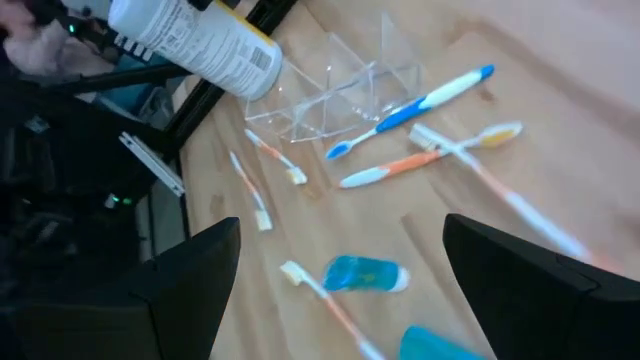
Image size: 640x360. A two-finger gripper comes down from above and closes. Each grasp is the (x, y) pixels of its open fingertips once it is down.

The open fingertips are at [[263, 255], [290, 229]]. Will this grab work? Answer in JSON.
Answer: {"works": false, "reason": "misses"}

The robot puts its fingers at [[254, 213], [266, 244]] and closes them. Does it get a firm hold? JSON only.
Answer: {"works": false, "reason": "slips"}

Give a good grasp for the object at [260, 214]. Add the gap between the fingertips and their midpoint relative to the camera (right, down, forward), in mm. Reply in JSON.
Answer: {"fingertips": [[262, 205], [272, 235]], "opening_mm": 49, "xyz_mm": [-66, 56, 420]}

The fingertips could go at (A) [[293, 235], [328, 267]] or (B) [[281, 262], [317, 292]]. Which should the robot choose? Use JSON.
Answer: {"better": "B", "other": "misses"}

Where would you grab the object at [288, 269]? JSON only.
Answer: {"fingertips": [[291, 289], [307, 258]]}

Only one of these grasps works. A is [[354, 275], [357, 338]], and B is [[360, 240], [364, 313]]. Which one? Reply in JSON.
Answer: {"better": "B", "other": "finger_hits_object"}

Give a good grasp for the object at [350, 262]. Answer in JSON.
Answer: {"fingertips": [[360, 246], [363, 307]]}

